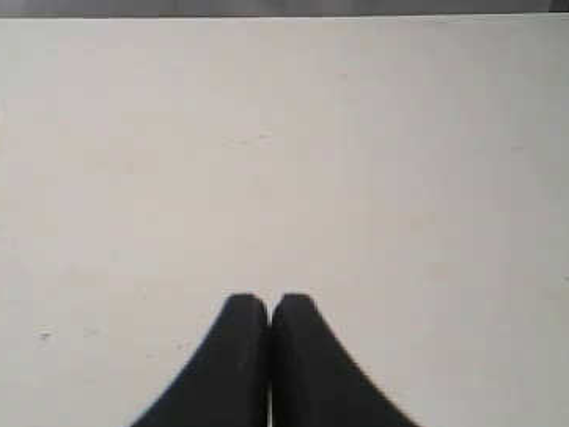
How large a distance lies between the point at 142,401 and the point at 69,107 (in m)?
0.288

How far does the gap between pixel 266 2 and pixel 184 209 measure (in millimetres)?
496

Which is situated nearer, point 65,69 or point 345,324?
point 345,324

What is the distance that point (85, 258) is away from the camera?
1.375 ft

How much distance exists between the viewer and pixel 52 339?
1.215ft

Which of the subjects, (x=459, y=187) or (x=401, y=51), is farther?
(x=401, y=51)

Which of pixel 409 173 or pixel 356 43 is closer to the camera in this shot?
pixel 409 173

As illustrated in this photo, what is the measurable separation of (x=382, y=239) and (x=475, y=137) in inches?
5.26

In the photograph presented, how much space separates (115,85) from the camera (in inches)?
23.18

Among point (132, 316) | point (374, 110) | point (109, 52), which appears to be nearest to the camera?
point (132, 316)

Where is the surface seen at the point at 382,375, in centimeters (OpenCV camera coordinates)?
(4.4, 7.3, 35.4)

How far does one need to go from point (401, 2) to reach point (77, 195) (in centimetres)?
55.9

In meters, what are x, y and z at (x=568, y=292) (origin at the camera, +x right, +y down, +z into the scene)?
(0.143, 0.040, 0.399)

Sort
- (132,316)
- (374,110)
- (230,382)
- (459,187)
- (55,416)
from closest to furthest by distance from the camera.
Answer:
(230,382) → (55,416) → (132,316) → (459,187) → (374,110)

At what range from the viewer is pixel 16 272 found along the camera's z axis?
1.346 ft

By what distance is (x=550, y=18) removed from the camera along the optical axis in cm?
69.5

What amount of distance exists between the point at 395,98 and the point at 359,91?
2.8cm

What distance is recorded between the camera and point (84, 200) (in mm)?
464

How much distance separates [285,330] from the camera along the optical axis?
10.3cm

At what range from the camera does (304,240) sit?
433mm

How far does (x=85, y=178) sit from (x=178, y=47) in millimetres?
207

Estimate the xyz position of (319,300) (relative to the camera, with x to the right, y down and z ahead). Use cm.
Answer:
(1.8, 4.4, 39.3)

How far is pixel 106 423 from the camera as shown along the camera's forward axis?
0.331m
